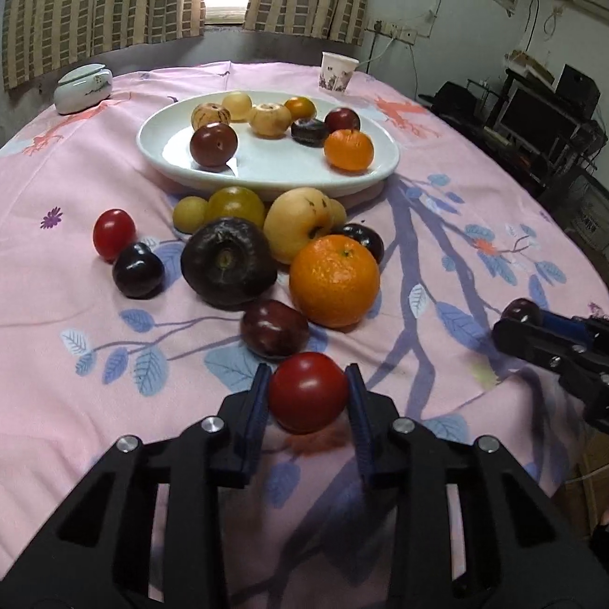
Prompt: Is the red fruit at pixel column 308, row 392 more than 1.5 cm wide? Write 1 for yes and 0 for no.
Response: 1

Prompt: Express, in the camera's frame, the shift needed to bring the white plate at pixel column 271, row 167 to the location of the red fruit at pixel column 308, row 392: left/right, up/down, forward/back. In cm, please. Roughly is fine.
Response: right by 3 cm / down by 15 cm / back by 13 cm

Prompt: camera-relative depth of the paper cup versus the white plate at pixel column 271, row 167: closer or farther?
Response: farther

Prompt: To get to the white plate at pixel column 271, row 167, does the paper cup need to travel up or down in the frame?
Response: down

